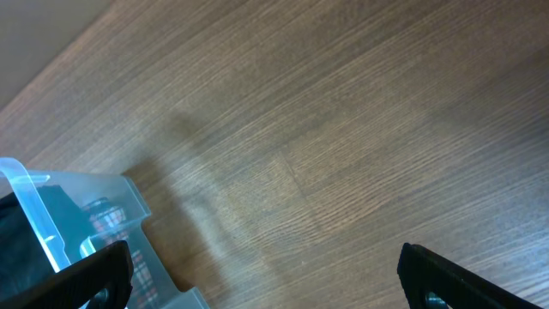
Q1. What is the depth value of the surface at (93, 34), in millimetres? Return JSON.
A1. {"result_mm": 366}

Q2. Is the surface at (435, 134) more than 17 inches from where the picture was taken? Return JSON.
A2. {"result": false}

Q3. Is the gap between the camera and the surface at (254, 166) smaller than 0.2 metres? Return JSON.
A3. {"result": false}

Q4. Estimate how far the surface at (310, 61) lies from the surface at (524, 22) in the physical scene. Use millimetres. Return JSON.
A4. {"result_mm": 191}

